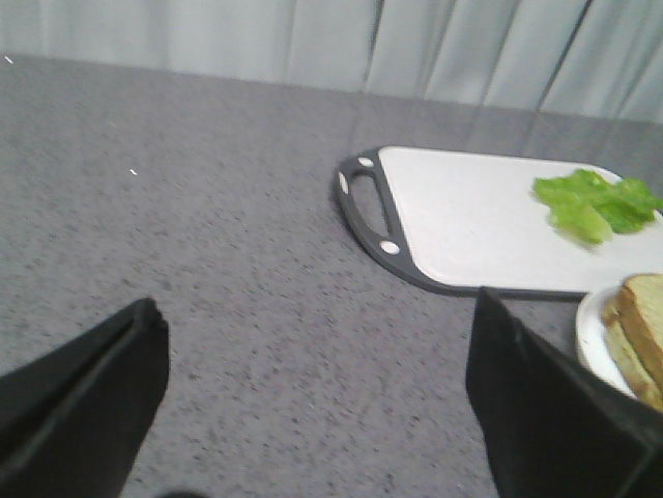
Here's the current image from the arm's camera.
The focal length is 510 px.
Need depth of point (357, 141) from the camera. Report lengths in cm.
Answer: 60.1 centimeters.
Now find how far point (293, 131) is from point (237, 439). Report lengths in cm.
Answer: 39.3 centimeters.
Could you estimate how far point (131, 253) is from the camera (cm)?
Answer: 38.2 centimeters.
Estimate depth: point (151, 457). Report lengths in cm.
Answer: 26.2 centimeters.
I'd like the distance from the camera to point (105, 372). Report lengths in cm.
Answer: 8.3 centimeters.
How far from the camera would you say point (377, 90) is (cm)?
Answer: 74.6 centimeters.
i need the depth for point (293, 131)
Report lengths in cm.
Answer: 59.8 centimeters.
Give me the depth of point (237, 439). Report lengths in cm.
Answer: 27.7 centimeters.
